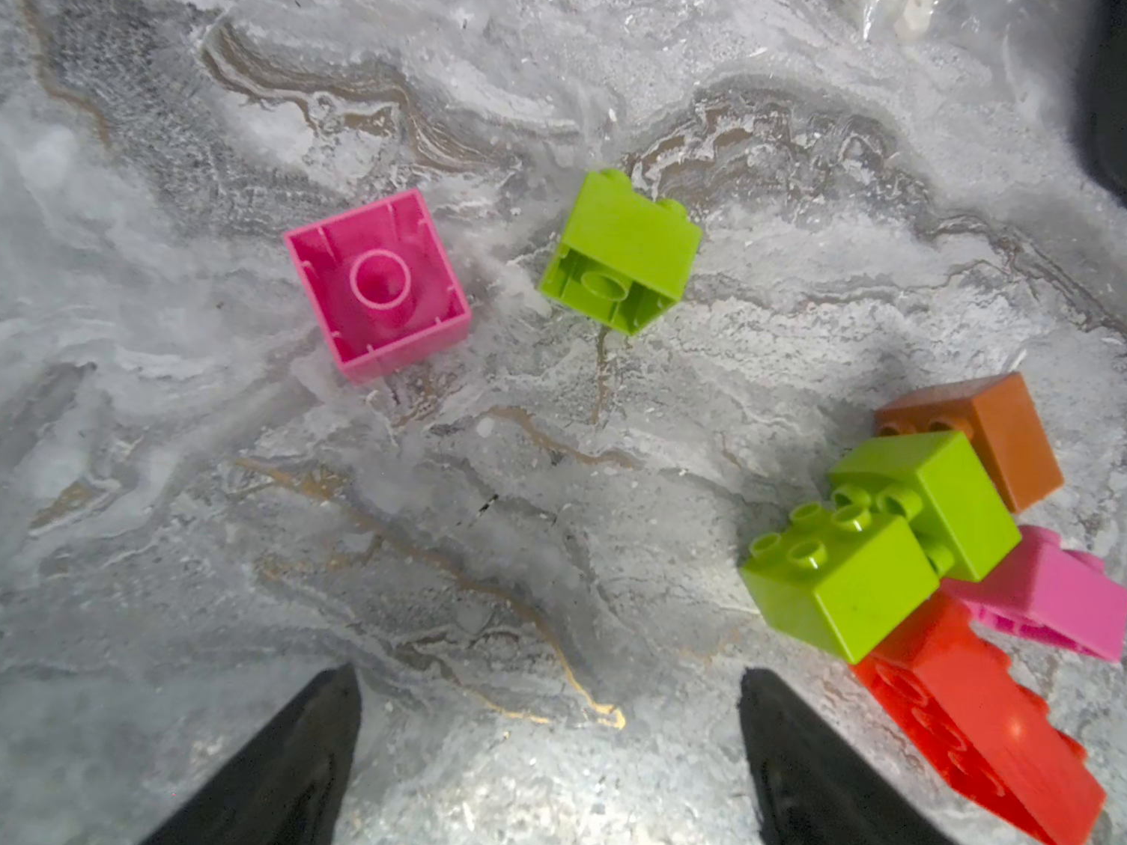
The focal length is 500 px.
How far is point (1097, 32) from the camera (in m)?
0.210
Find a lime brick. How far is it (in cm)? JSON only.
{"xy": [841, 576], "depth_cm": 11.9}
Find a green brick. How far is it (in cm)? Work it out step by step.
Pixel: (616, 274)
Endpoints: (565, 228), (687, 280)
Size in pixels = √((687 - 565)² + (280 - 228)²) = 133 px
Actual size ≈ 3.1 cm
Depth = focal length · actual size / size in pixels = 500 · 3.1 / 133 = 11.7 cm
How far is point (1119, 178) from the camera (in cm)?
19.0
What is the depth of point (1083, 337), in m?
0.187
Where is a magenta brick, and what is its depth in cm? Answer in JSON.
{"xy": [1046, 598], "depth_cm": 13.2}
